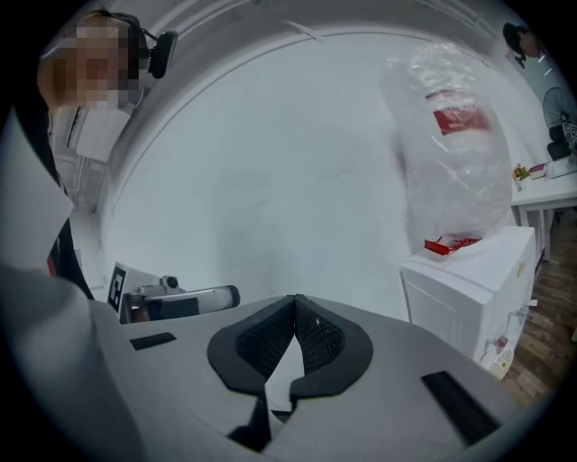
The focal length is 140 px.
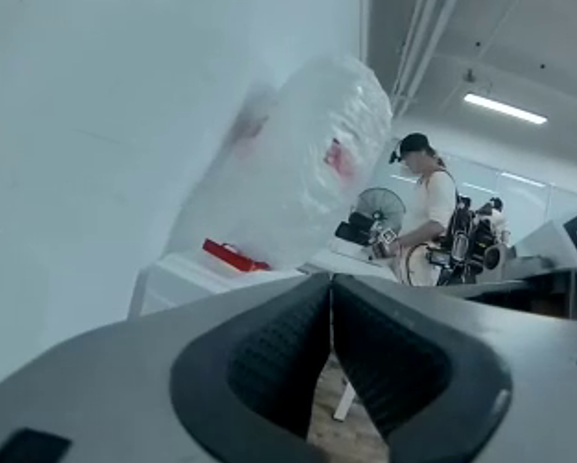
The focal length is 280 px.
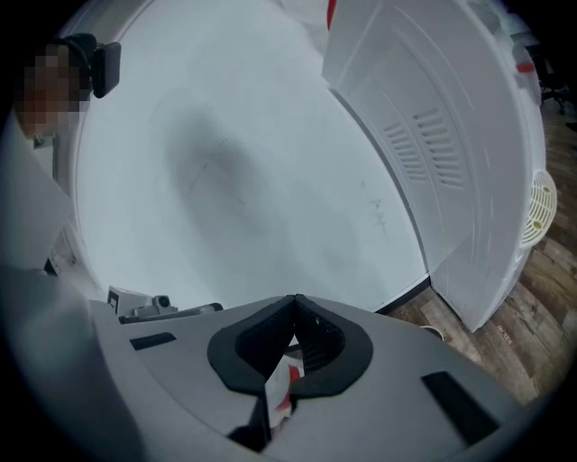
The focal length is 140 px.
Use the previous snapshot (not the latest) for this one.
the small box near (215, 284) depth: 45.0 centimeters.
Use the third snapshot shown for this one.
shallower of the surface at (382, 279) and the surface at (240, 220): The surface at (240, 220).
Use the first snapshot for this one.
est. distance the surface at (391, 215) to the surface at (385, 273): 17.1 centimeters.
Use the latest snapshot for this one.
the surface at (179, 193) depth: 32.2 centimeters.
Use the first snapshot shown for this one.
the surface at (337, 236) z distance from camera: 38.0 centimeters.
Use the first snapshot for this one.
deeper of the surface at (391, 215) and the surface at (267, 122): The surface at (267, 122).
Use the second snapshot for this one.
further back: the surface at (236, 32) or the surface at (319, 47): The surface at (319, 47).
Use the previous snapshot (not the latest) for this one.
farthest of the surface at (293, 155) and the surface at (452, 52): The surface at (452, 52).
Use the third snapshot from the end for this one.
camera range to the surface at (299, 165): 39.7 centimeters.
